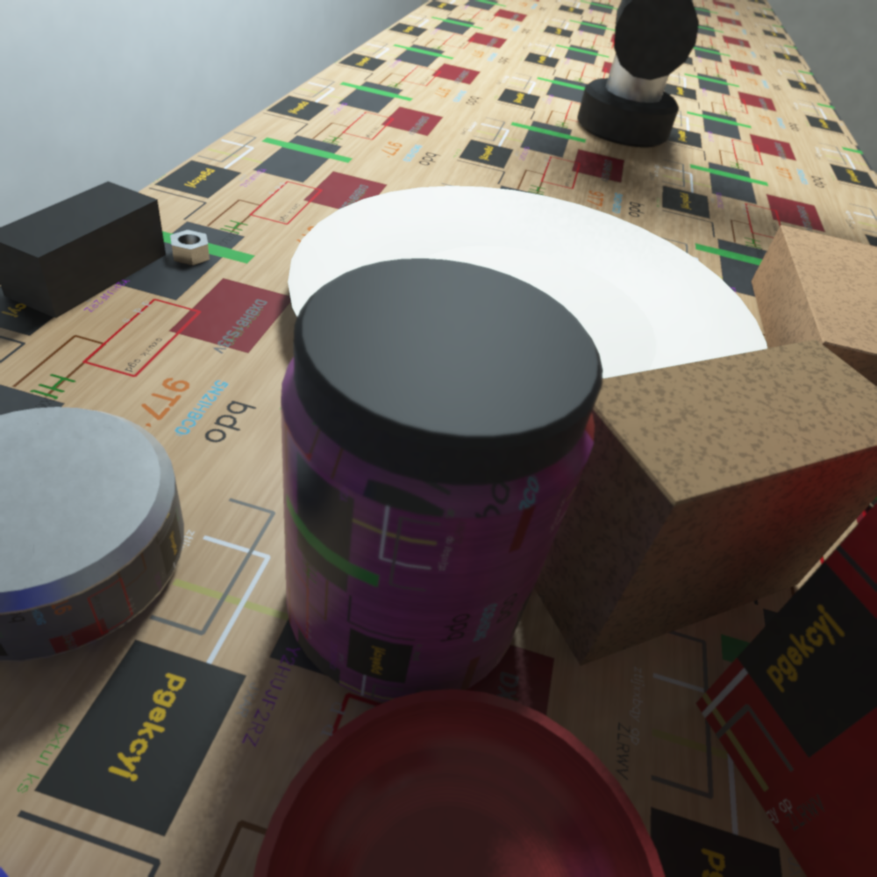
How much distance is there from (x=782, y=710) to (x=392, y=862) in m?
0.117

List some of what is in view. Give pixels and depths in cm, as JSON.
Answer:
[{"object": "box", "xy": [709, 492], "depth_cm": 17.8}, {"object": "block", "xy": [79, 247], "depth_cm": 32.5}]

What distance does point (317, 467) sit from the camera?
0.152 meters

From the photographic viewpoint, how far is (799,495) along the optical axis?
0.669 feet

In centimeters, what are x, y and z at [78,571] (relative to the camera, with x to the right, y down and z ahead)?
(-10.4, 3.8, 19.3)

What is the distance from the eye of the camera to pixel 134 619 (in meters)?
0.222

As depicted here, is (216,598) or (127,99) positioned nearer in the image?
(216,598)

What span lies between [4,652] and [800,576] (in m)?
0.280

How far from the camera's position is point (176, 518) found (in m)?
0.228

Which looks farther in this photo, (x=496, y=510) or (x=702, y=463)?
(x=702, y=463)

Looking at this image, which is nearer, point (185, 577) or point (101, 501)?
point (101, 501)

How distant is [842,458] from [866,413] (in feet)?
0.094

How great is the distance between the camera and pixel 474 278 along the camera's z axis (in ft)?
0.596

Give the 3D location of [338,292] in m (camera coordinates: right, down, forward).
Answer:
(-0.025, -0.036, 0.167)

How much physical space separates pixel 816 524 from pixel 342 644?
16.4 centimetres

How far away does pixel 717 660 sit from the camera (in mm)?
242

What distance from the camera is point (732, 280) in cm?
46.0

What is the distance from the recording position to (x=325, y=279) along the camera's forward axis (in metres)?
0.361
